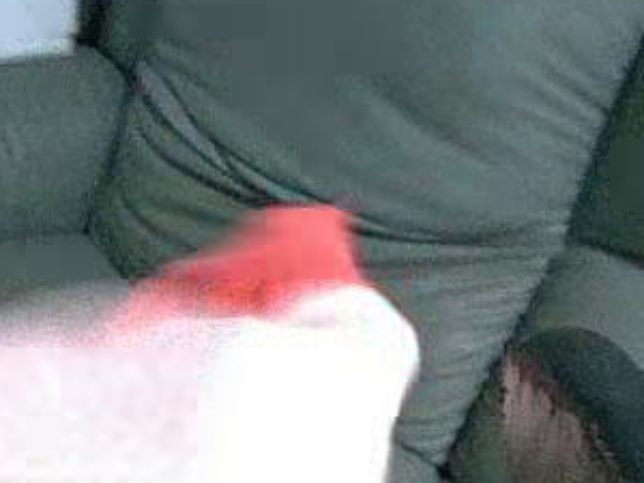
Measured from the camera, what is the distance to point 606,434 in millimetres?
72

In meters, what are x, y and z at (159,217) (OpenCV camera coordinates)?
(-0.153, -0.021, 0.816)

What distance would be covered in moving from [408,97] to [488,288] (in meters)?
0.170

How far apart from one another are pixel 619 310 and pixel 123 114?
52.5 centimetres

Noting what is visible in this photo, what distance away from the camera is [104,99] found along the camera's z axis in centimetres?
94.3

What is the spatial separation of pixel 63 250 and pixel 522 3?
0.508 metres

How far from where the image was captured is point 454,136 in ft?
2.277

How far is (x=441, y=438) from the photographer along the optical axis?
71.2cm

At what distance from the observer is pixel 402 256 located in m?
0.728

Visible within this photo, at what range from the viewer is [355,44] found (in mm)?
719

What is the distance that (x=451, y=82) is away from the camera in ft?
2.250

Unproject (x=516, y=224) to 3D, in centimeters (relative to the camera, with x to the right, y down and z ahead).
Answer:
(15.9, -1.3, 70.8)

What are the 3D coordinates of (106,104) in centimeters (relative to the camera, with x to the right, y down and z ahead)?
(-23.1, -14.5, 93.9)

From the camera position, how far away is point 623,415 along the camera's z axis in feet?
0.245

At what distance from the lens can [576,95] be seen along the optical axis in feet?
2.216
